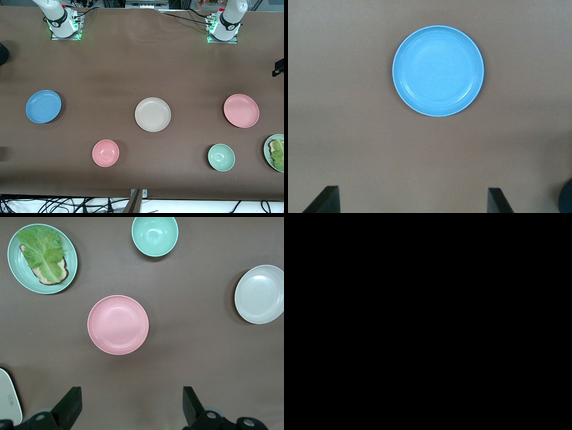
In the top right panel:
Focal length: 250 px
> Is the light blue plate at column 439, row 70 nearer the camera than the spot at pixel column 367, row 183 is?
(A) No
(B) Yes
B
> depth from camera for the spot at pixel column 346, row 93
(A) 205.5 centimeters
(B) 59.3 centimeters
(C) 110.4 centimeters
B
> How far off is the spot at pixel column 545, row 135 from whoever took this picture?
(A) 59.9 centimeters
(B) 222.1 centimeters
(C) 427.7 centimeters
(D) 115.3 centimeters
A
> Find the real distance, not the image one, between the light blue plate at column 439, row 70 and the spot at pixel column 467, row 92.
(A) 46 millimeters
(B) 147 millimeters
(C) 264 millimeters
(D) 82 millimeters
D
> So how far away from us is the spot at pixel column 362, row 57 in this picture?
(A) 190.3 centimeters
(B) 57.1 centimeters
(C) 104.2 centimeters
B
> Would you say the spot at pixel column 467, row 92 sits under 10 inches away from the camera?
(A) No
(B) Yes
A
